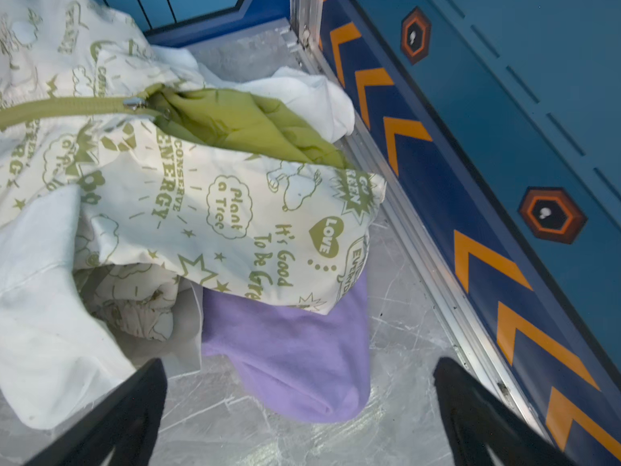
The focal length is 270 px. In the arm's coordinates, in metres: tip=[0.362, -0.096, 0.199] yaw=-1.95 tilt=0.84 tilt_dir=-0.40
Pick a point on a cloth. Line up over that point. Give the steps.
Cloth: at (297, 354)
Spot straight below the gripper: (293, 347)
Error right in the image ≈ 0.003 m
Error up in the image ≈ -0.005 m
Image right, in the arm's axes = (cos(yaw), sin(yaw)) = (cos(-1.95), sin(-1.95)) = (-0.370, -0.929)
Image up, in the arm's axes = (-sin(yaw), cos(yaw)) = (0.929, -0.370)
Move = error right · image right + error up · image up = 0.003 · (-0.370, -0.929) + (-0.005) · (0.929, -0.370) = (-0.006, -0.001) m
Goal = tip + move = (0.362, -0.096) + (-0.006, -0.001) = (0.356, -0.097) m
Length of the move = √((-0.006)² + (-0.001)²) = 0.006 m
Lined up already (within 0.02 m)? 0.006 < 0.02, so yes
